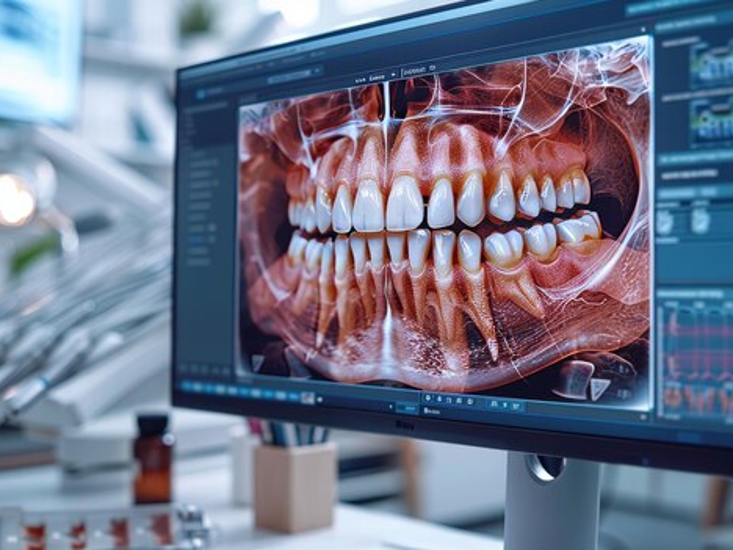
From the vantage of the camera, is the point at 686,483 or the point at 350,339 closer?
the point at 350,339

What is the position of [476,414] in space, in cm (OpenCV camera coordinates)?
(8, 10, 70)

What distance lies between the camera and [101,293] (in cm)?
117

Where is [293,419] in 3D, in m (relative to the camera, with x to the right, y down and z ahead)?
(-0.06, 0.13, 0.82)

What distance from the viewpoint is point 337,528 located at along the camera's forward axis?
0.95 meters

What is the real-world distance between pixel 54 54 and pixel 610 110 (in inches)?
82.7

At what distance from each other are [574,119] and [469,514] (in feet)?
8.80

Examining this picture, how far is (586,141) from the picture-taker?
0.64 m

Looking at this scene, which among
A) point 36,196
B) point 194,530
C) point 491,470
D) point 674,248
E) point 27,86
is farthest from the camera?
point 491,470

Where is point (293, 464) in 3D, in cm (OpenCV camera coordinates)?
(-7, 19, 92)

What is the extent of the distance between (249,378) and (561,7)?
0.42 m

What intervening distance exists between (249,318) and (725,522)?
291 cm

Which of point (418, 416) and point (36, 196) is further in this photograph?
point (36, 196)

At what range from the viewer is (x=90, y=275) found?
4.26ft

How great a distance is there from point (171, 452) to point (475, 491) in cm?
230

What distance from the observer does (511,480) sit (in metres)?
0.74

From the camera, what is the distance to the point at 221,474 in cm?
122

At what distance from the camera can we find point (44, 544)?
0.82 metres

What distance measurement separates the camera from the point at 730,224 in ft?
1.89

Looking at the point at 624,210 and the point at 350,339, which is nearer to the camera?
the point at 624,210

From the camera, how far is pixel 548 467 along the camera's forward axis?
0.73 m

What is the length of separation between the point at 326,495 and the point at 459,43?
49cm

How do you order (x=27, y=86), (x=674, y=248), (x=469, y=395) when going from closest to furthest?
1. (x=674, y=248)
2. (x=469, y=395)
3. (x=27, y=86)
